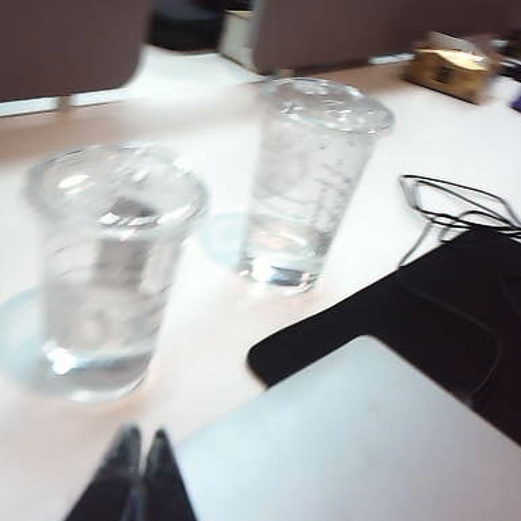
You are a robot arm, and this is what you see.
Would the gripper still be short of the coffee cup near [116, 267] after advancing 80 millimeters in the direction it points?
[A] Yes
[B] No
A
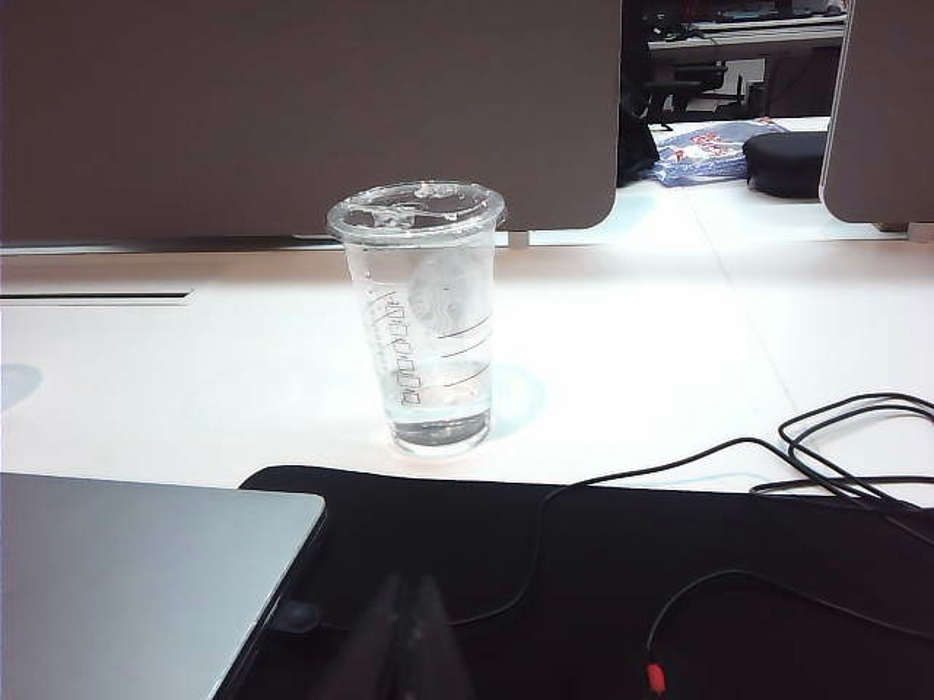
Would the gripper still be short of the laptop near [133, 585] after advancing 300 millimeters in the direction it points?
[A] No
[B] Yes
A
